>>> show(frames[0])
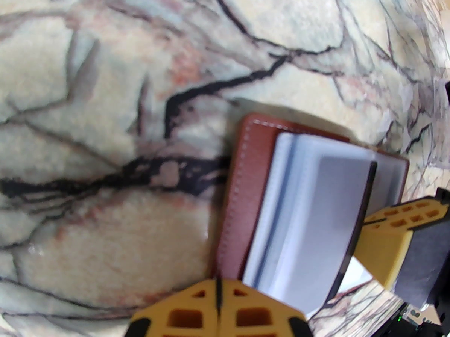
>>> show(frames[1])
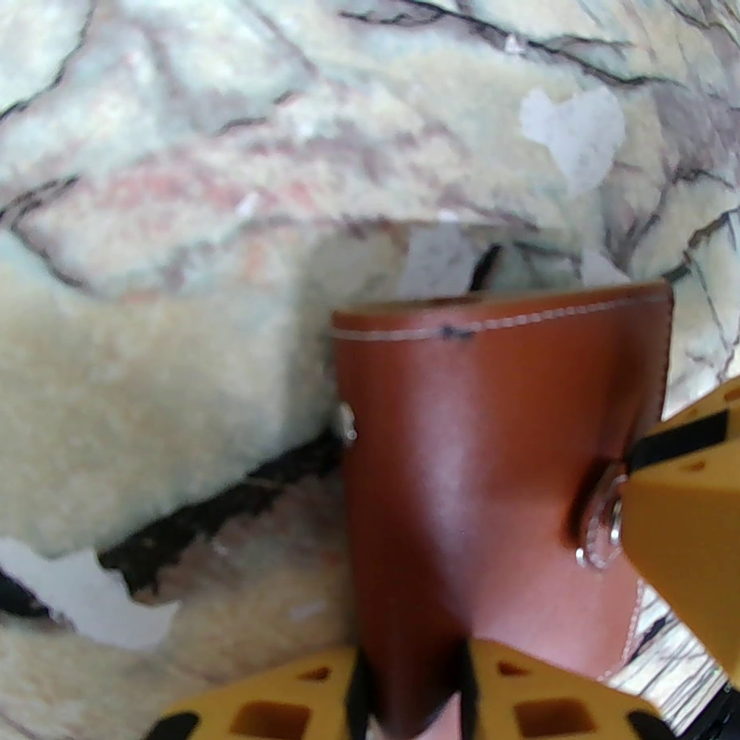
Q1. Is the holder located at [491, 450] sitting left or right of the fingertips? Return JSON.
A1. {"estimate": "right"}

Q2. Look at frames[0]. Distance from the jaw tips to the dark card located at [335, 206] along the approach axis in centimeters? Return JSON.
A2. {"estimate_cm": 1.5}

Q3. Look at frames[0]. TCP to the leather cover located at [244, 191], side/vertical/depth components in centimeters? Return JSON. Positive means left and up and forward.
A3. {"left_cm": -1.4, "up_cm": 3.7, "forward_cm": 0.9}

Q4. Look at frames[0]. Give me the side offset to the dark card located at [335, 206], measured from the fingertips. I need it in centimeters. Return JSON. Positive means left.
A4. {"left_cm": -5.5}

